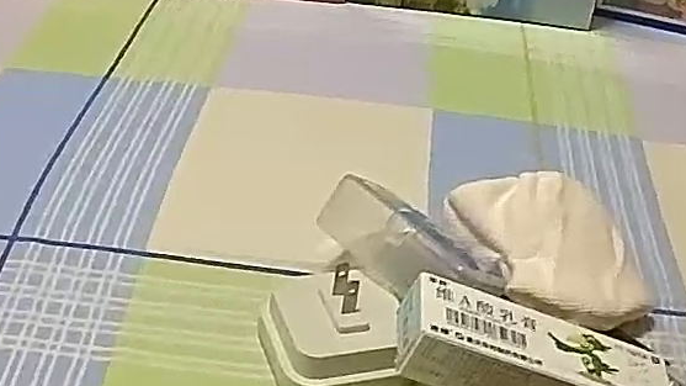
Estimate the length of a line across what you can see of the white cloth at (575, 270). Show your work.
Physical size ≈ 9.9 cm
Edges: (492, 179), (624, 323)
Size in the image = √((624 - 492)² + (323 - 179)²) = 195 px
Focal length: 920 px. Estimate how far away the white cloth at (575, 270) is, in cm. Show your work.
Depth = focal length × physical size / size in the image = 920 × 9.9 / 195 = 46.7 cm
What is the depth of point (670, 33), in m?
0.759
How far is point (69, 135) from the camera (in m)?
0.531
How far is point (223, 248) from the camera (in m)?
0.474
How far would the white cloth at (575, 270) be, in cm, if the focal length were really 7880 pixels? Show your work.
Depth = focal length × physical size / size in the image = 7880 × 9.9 / 195 = 400.1 cm
